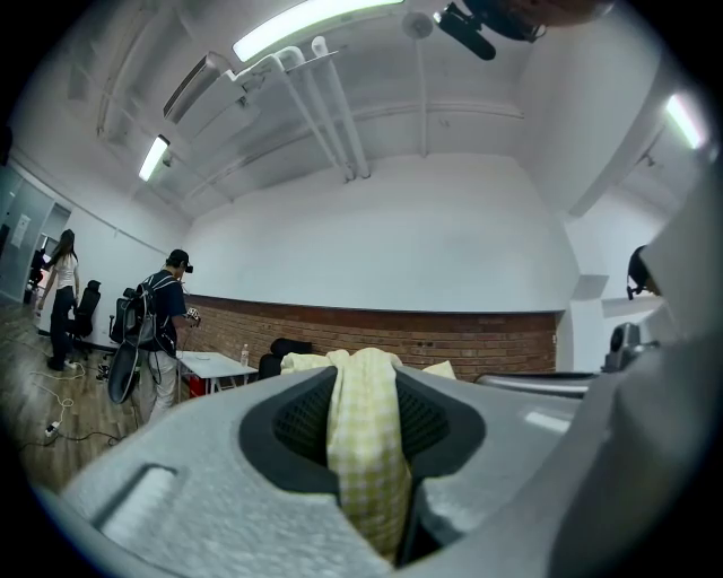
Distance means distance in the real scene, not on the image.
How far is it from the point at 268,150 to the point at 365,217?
61.29 inches

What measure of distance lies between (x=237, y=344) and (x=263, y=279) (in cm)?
84.0

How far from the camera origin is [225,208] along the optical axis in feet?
7.812

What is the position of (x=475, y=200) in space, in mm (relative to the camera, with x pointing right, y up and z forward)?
(1018, 780, 1274)

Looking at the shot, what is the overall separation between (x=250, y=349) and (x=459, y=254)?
7.140 ft

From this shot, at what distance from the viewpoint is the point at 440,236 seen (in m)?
1.268

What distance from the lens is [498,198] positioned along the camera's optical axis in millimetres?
1220

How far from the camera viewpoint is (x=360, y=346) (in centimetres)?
130.2

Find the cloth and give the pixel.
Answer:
(365, 435)

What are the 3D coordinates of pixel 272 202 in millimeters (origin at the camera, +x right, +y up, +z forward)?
(-1171, 1112, 1965)

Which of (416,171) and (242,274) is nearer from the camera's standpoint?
(416,171)

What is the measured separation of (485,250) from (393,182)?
107.5cm

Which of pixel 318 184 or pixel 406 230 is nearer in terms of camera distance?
pixel 406 230

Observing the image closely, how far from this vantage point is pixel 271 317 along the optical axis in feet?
5.258

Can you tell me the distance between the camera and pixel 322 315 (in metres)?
1.463

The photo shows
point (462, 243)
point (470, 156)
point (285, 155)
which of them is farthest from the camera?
point (285, 155)

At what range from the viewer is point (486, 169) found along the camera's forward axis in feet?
4.366

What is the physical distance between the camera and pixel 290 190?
193.4cm
